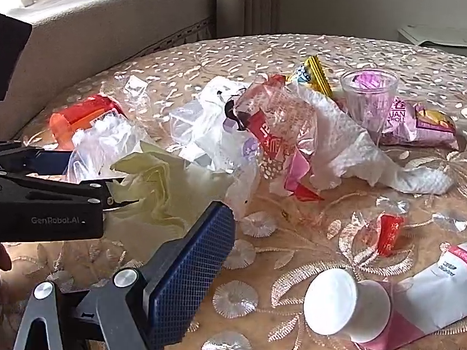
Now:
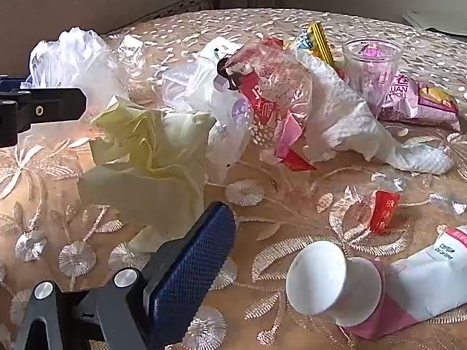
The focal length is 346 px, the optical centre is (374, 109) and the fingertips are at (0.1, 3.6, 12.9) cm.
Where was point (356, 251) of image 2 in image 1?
[366, 273]
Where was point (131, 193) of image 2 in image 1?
[147, 235]
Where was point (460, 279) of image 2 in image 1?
[463, 293]
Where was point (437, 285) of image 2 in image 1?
[442, 300]
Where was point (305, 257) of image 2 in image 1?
[319, 283]
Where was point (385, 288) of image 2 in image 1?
[394, 306]
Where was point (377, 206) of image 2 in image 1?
[383, 229]
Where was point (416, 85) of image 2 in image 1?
[414, 109]
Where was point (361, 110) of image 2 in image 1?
[362, 140]
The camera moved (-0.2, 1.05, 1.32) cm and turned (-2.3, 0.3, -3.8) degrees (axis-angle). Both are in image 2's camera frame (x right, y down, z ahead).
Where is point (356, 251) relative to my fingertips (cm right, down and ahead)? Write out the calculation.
In image 1: (366, 273)
Lens distortion: too large to triangulate
Estimated depth: about 16.6 cm
Right of the camera: about -0.9 cm
Down from the camera: about 7.2 cm
From the fingertips = (right, down, depth) - fingertips = (-0.9, 7.2, 16.6) - (0.1, 3.6, 12.9) = (-1.0, 3.6, 3.7) cm
Between the fingers? no
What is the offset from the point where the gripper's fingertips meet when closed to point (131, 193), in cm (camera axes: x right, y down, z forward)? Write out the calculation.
In image 1: (147, 235)
Lens distortion: too large to triangulate
Estimated depth: about 12.0 cm
Right of the camera: about -10.6 cm
Down from the camera: about 3.6 cm
From the fingertips = (right, down, depth) - fingertips = (-10.6, 3.6, 12.0) - (0.1, 3.6, 12.9) = (-10.7, 0.0, -0.9) cm
Between the fingers? no
